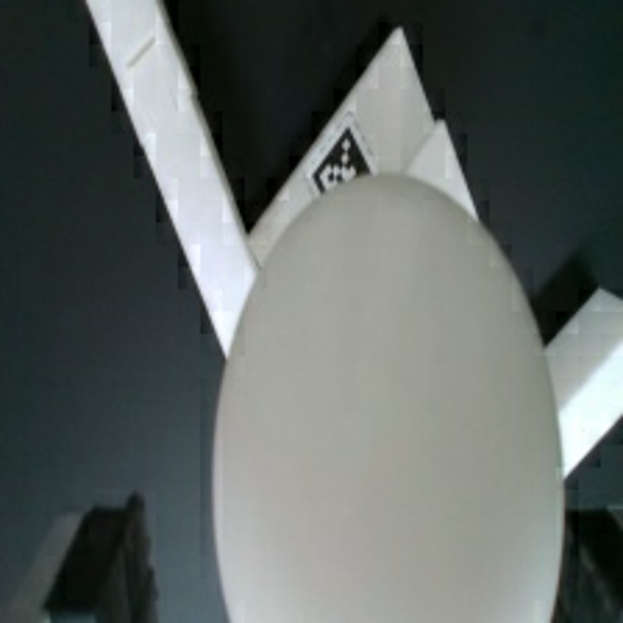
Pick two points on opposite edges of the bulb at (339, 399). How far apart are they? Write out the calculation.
Physical size ≈ 5.9 cm
Opposite edges: (221, 399), (554, 399)
Size in the image = 554 - 221 = 333 px
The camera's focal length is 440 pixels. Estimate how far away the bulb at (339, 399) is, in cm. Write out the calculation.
Depth = focal length * physical size / size in the image = 440 * 5.9 / 333 = 7.8 cm
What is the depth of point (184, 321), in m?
0.202
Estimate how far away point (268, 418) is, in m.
0.077
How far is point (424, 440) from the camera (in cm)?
7.4
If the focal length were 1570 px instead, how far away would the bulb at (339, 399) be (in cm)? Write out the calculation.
Depth = focal length * physical size / size in the image = 1570 * 5.9 / 333 = 27.8 cm
